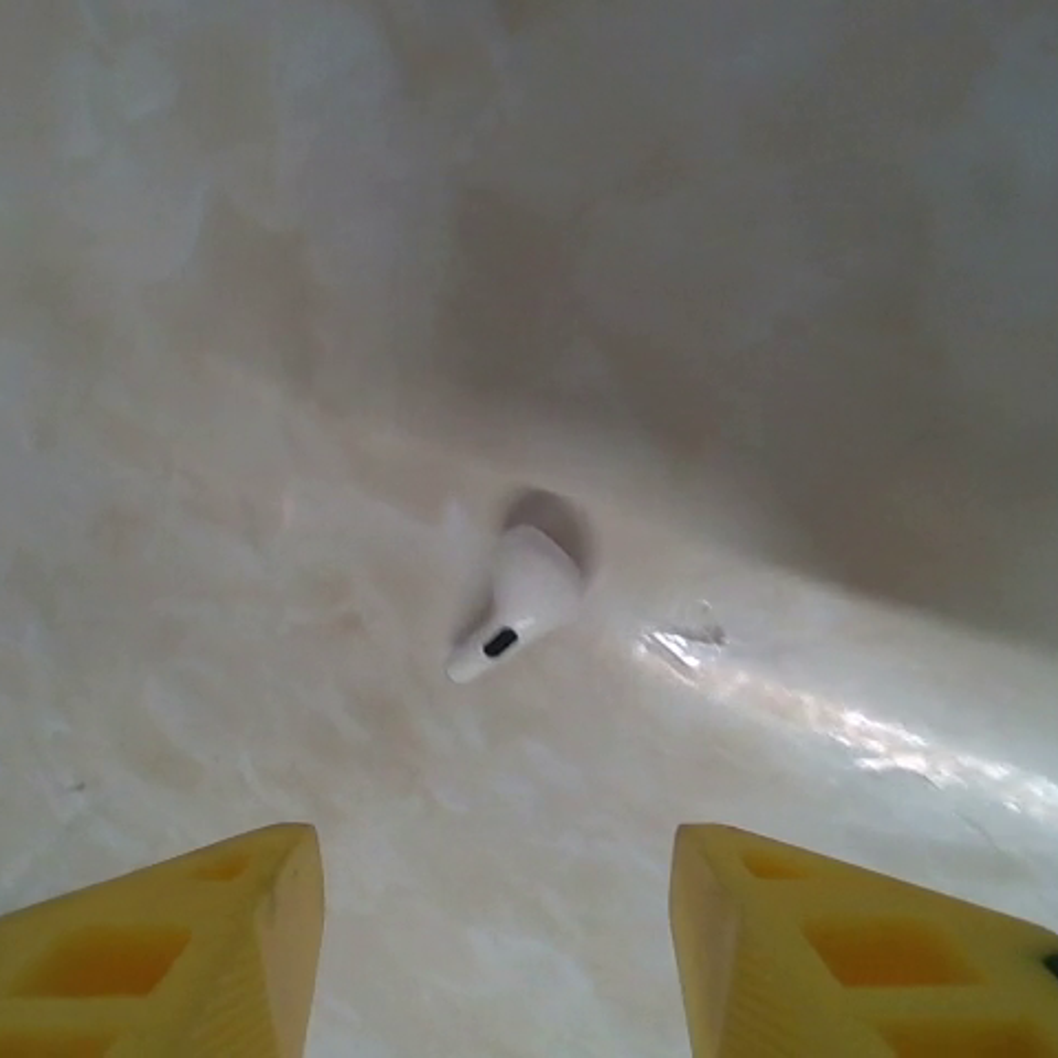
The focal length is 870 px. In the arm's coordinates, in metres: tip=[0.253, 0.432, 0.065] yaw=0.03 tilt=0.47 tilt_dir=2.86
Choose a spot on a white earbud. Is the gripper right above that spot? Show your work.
White earbud: pixel (538, 583)
Going straight down, the gripper lands at: (638, 669)
Offset right in the picture ≈ -0.017 m
Offset up in the picture ≈ 0.013 m
Picture right, in the arm's axes = (cos(yaw), sin(yaw)) = (cos(0.03), sin(0.03)) = (1.000, 0.030)
Picture up, in the arm's axes = (-sin(yaw), cos(yaw)) = (-0.030, 1.000)
Move = offset right × picture right + offset up × picture up = -0.017 × (1.000, 0.030) + 0.013 × (-0.030, 1.000) = (-0.017, 0.012) m
Target = tip + move = (0.253, 0.432) + (-0.017, 0.012) = (0.236, 0.444) m
Length of the move = √((-0.017)² + 0.012²) = 0.021 m
Lined up (within 0.02 m)? 0.021 ≥ 0.02, so no
